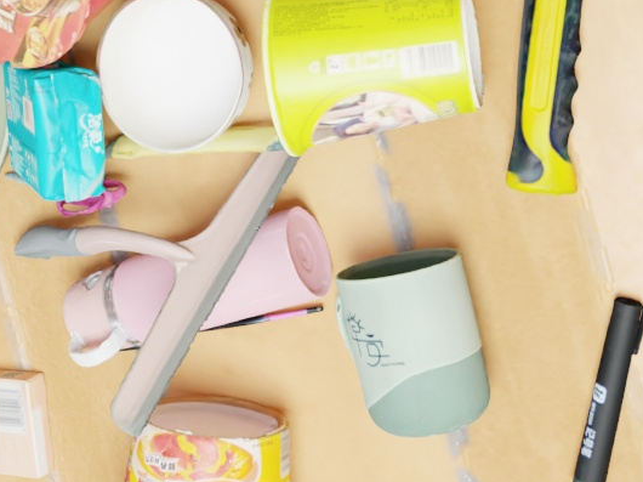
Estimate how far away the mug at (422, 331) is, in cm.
73.6
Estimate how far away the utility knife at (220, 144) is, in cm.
79.9
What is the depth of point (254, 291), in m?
0.763
